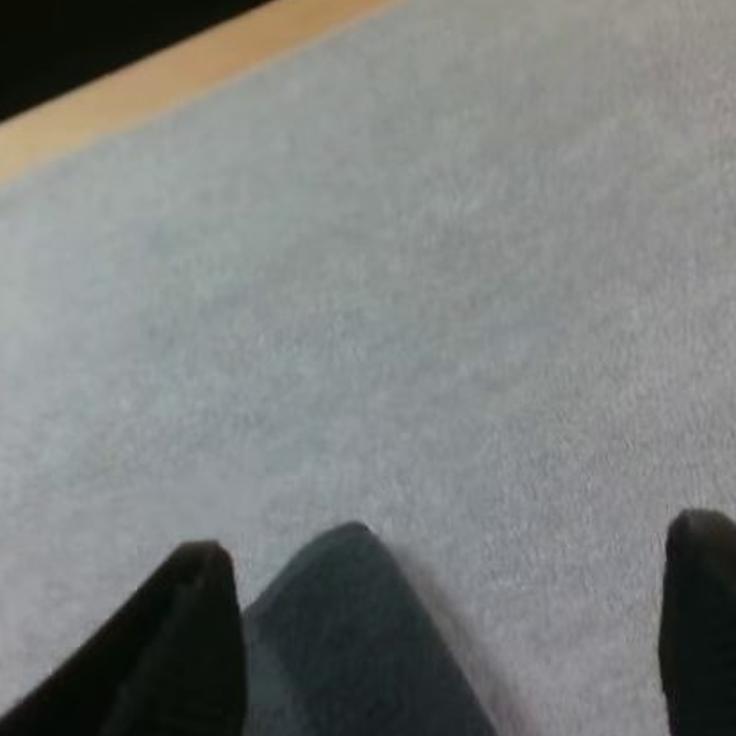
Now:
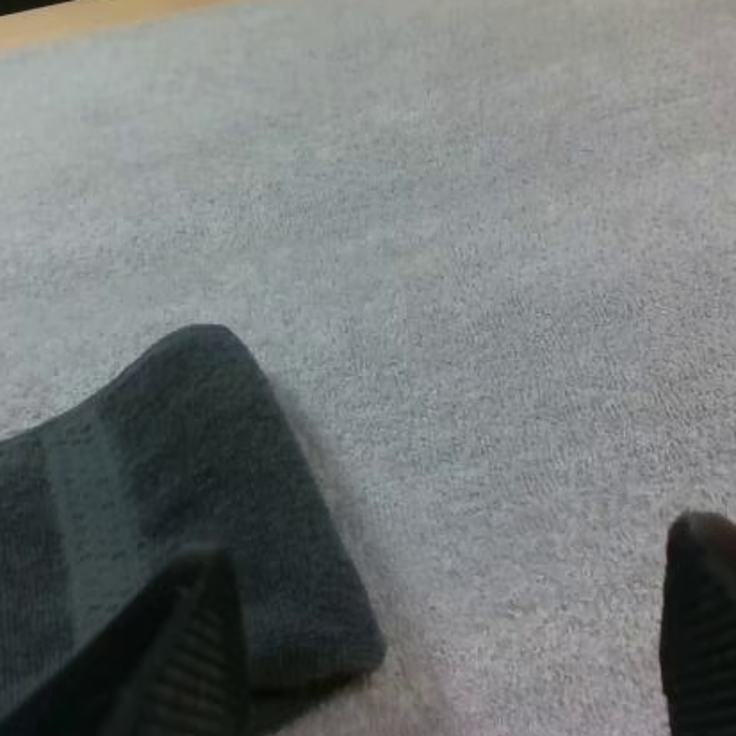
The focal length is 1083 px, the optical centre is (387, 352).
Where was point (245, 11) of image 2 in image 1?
[274, 81]
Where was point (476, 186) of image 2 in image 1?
[555, 292]
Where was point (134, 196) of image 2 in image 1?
[222, 342]
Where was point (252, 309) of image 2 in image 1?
[366, 471]
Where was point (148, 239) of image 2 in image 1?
[249, 394]
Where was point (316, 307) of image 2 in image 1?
[427, 462]
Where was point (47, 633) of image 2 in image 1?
out of view
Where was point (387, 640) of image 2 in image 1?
out of view
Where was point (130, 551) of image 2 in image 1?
out of view
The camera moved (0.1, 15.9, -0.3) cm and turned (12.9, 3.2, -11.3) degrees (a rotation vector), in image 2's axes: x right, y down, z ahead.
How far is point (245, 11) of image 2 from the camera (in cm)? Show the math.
Same point in image 1: (274, 81)
Lens distortion: small
Without the rotation = (274, 81) rotated by (-12.9, -3.2, 11.3) degrees = (248, 306)
Shift in y = 306 - 11 = 295 px
Pixels from centre = 306 - 352 = -46 px
Depth = (focal length × move down - pixels from centre × move ahead) / shift = (1083 × 15.9 - (-46) × (-0.3)) / 295 = (17219.7 - 13.8) / 295 = 17205.9 / 295 = 58.3 cm
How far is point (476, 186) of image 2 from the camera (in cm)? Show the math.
Same point in image 1: (555, 292)
Lens distortion: small
Without the rotation = (555, 292) rotated by (-12.9, -3.2, 11.3) degrees = (480, 564)
Shift in y = 564 - 186 = 378 px
Pixels from centre = 564 - 352 = 212 px
Depth = (focal length × move down - pixels from centre × move ahead) / shift = (1083 × 15.9 - 212 × (-0.3)) / 378 = (17219.7 - (-63.6)) / 378 = 17283.3 / 378 = 45.7 cm
